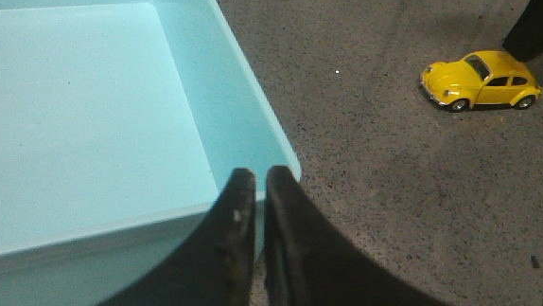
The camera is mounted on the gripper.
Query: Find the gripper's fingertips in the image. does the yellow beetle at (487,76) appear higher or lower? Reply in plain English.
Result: In the image, the yellow beetle at (487,76) appears higher than the gripper's fingertips.
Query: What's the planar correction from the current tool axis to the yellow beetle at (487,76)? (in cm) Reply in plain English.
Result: The gripper should go 20.2 cm right and 6.0 cm down.
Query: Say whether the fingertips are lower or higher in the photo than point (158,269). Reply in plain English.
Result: The fingertips are higher in the photo.
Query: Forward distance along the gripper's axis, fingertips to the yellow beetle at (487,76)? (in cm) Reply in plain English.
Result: About 28.6 cm, forward only.
